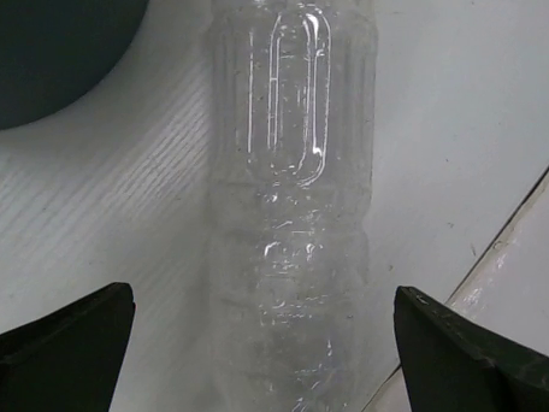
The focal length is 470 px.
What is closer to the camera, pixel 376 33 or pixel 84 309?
pixel 84 309

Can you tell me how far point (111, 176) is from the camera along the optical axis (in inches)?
8.19

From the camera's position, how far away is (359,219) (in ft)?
0.726

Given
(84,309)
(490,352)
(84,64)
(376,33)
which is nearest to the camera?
(490,352)

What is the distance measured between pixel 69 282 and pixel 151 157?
66 mm

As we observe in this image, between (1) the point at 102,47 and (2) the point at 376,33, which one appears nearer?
(1) the point at 102,47

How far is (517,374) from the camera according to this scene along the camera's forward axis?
7.6 cm

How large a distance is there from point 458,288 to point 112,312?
0.178m

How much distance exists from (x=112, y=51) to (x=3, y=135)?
5.9 centimetres

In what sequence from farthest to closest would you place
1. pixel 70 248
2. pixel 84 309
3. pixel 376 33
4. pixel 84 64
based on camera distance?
pixel 376 33, pixel 70 248, pixel 84 64, pixel 84 309

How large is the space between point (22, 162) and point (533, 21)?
0.254 m

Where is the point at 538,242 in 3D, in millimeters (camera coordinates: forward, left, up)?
(245, -139, -19)

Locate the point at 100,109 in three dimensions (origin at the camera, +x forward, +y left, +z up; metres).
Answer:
(0.207, 0.075, 0.041)

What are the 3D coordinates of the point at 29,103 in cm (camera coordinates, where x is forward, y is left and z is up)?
(17.0, 8.7, 3.6)

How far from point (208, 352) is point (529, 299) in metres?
0.169

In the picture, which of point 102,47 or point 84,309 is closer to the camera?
point 84,309

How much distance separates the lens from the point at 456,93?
0.238m

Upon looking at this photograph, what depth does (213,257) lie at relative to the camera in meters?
0.210

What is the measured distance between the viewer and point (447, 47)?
237 millimetres

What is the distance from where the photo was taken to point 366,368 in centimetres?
23.0

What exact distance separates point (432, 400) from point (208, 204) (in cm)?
13.5

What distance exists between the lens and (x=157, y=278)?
0.212 m

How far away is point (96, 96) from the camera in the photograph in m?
0.207
